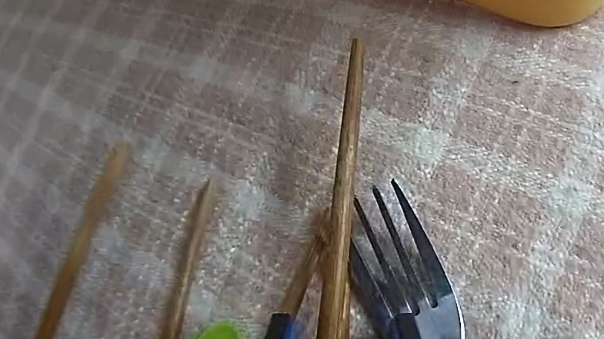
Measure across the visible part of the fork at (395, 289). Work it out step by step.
Real size ≈ 2.6 cm
Endpoints: (363, 305), (442, 267)
Size in the image = √((442 − 363)² + (305 − 267)²) = 88 px
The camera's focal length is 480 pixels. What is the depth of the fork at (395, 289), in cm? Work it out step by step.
Depth = focal length × real size ÷ size in the image = 480 × 2.6 ÷ 88 = 14.2 cm
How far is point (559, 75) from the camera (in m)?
0.141
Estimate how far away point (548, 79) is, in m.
0.142
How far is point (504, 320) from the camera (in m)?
0.129
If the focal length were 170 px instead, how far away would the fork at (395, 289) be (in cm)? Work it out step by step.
Depth = focal length × real size ÷ size in the image = 170 × 2.6 ÷ 88 = 5.0 cm
